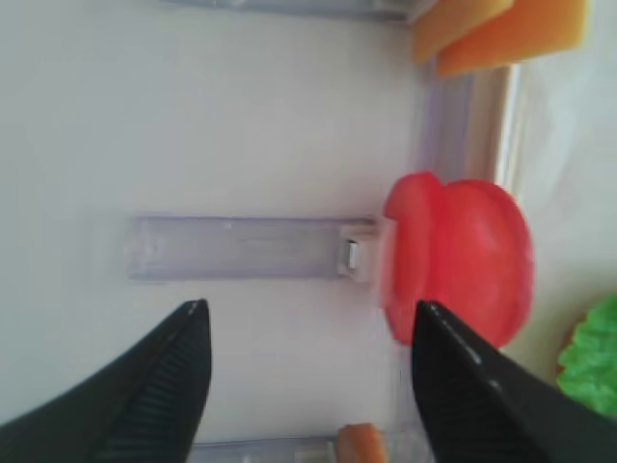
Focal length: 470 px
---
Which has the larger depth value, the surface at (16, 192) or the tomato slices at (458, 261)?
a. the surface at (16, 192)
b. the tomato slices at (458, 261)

a. the surface at (16, 192)

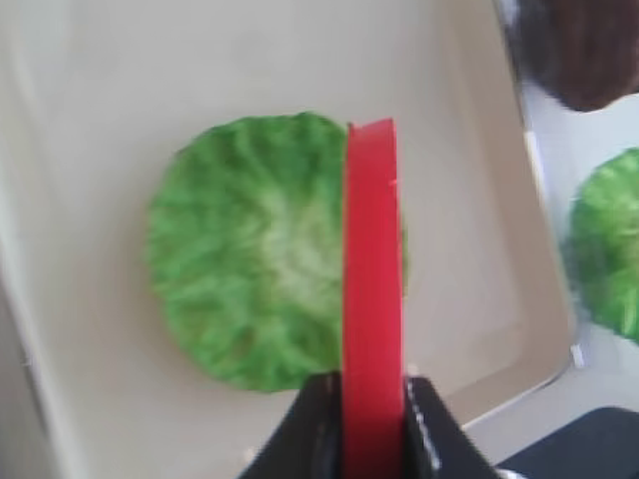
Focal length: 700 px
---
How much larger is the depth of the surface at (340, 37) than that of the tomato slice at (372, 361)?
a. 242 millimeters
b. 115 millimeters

a. 242 millimeters

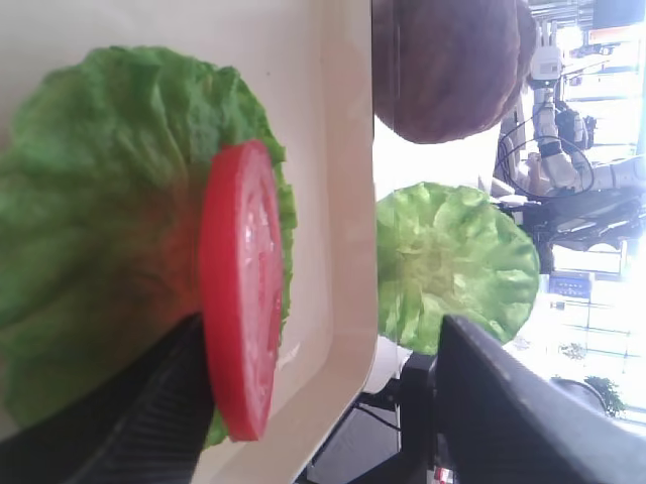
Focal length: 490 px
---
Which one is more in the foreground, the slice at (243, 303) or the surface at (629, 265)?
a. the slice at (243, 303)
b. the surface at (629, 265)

a. the slice at (243, 303)

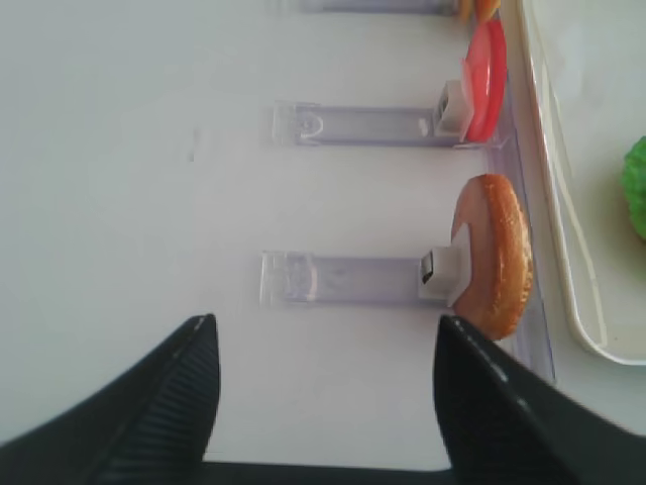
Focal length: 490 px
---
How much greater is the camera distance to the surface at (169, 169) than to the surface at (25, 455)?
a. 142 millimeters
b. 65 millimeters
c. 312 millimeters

c. 312 millimeters

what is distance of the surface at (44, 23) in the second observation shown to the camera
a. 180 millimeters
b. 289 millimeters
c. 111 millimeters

b. 289 millimeters

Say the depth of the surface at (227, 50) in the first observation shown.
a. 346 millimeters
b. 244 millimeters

b. 244 millimeters

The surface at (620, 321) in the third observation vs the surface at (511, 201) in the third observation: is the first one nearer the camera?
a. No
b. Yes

a. No

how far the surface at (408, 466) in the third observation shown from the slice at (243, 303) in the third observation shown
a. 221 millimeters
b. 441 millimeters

b. 441 millimeters

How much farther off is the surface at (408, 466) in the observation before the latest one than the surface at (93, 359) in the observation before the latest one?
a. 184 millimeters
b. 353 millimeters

b. 353 millimeters

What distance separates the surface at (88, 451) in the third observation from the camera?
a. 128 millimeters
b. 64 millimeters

b. 64 millimeters

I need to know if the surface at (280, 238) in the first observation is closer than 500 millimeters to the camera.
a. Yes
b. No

a. Yes

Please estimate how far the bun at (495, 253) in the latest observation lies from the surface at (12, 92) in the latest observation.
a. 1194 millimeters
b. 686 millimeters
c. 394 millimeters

c. 394 millimeters

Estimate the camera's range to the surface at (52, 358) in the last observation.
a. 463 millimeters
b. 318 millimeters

b. 318 millimeters

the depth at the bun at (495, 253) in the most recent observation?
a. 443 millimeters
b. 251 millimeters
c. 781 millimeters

b. 251 millimeters

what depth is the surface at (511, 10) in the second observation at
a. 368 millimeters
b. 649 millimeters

a. 368 millimeters

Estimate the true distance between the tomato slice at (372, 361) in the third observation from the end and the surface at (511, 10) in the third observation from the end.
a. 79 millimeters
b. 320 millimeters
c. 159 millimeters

b. 320 millimeters

